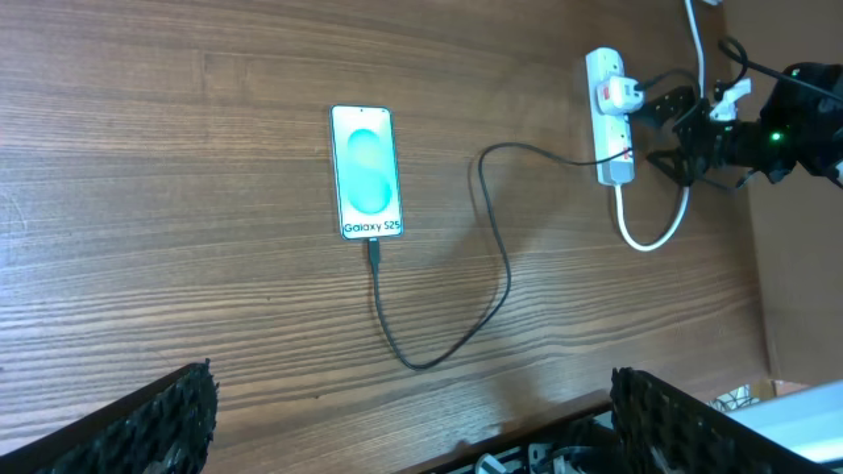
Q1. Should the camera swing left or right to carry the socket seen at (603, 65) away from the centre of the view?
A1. left

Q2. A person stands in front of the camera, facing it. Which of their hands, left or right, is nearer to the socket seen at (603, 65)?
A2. left

